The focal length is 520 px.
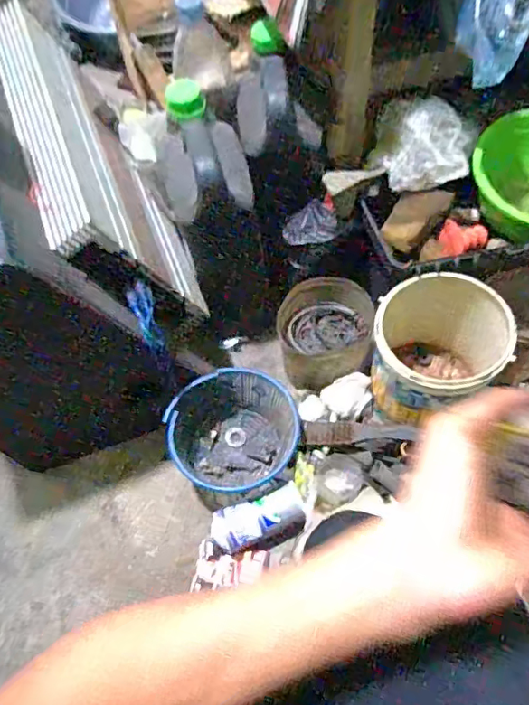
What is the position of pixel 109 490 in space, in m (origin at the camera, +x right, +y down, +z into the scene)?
(-0.233, 0.218, 0.798)

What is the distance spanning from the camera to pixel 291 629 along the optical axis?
0.238 m

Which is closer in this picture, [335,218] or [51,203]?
[51,203]

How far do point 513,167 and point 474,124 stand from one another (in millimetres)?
114

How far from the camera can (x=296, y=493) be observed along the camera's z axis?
0.715m

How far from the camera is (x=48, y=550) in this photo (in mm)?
765

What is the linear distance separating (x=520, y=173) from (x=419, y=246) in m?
0.253

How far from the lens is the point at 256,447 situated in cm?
81.3

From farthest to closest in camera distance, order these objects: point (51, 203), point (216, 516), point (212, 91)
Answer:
1. point (212, 91)
2. point (216, 516)
3. point (51, 203)

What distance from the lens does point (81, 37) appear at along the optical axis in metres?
1.370

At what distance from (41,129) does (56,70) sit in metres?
0.134

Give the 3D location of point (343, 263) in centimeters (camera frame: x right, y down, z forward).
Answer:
(12.3, -12.4, 82.3)

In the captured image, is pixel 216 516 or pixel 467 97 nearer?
pixel 216 516

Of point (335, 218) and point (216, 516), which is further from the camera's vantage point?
point (335, 218)

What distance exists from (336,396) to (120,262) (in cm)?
35.7

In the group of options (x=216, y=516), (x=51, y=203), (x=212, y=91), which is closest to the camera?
(x=51, y=203)

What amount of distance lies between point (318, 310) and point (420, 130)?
0.278 m

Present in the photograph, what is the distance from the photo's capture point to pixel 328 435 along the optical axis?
76.6 cm

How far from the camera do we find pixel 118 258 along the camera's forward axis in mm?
637

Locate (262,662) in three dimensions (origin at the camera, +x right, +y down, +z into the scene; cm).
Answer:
(-0.1, 15.7, 24.0)

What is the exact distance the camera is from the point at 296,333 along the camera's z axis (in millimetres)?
838

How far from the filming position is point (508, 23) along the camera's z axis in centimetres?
65.3

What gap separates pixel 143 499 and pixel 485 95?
2.519 feet
